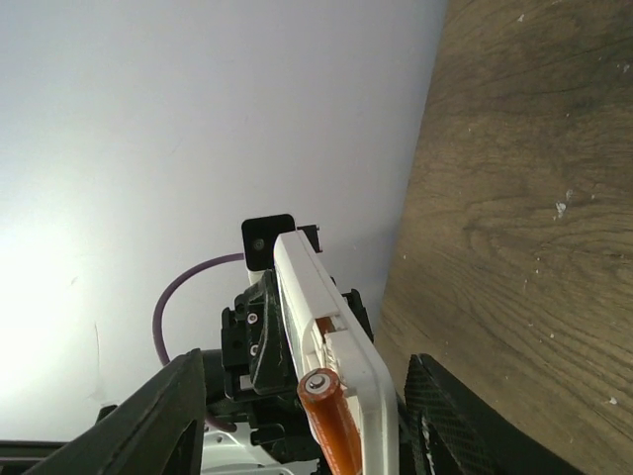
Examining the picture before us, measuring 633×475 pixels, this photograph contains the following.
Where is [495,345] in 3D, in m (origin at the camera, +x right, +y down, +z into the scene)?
(0.194, 0.116, 0.412)

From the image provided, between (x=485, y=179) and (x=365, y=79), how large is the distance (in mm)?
339

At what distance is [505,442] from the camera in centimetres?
5.6

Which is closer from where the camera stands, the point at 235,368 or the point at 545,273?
the point at 235,368

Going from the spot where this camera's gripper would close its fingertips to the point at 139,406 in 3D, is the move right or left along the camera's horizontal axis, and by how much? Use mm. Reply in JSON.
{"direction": "left", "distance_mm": 32}

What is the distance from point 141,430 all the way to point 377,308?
2.519 feet

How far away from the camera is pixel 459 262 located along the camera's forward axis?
1.637 ft

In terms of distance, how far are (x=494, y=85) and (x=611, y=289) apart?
297mm

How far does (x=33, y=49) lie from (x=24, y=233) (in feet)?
0.98

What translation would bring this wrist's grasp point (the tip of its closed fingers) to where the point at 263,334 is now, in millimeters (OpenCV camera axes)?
(-30, 21, 122)

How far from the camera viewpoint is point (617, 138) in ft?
1.01

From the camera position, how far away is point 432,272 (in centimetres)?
56.3

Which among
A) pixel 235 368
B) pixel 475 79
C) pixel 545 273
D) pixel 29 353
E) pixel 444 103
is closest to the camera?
pixel 235 368

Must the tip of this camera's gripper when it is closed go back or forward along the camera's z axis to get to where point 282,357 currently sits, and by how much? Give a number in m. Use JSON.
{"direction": "forward", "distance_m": 0.127}

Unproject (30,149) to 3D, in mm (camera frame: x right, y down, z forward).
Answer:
(-471, -145, 632)

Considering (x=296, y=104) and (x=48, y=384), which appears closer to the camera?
(x=296, y=104)

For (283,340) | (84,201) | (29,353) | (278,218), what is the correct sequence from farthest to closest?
1. (29,353)
2. (84,201)
3. (278,218)
4. (283,340)

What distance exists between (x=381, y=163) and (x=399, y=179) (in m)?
0.05

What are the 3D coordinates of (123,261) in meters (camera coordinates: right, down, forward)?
(-0.349, 0.044, 0.700)

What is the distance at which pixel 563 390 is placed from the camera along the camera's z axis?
32.4 cm

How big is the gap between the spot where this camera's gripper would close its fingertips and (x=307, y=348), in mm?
26

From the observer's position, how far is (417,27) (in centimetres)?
69.7

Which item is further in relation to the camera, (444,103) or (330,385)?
(444,103)

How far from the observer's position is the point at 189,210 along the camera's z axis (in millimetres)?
699

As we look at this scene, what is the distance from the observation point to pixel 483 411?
0.06m

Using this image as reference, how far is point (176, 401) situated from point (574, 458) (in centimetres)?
35.9

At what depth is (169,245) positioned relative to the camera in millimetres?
707
